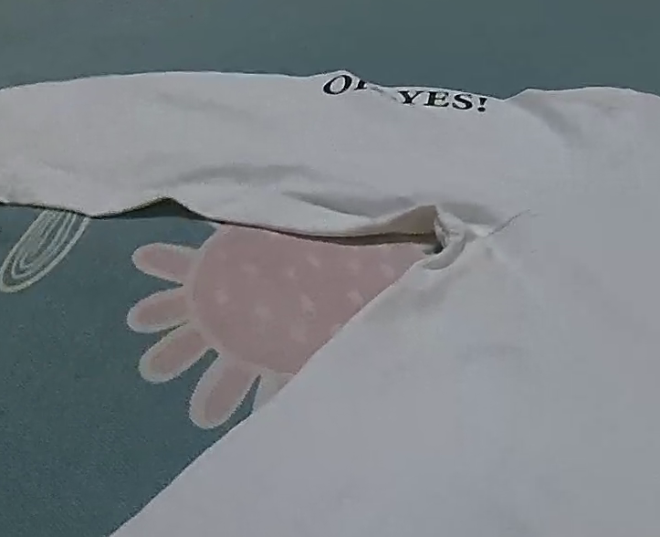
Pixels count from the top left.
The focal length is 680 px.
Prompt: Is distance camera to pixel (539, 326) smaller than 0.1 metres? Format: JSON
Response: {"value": false}

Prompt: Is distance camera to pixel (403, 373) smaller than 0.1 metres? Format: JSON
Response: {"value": false}

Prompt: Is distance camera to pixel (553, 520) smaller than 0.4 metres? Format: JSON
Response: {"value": true}

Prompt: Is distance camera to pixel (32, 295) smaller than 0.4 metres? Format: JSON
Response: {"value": true}

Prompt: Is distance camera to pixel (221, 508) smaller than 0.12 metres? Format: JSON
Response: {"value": false}

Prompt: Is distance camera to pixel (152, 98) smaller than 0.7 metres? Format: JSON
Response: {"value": true}

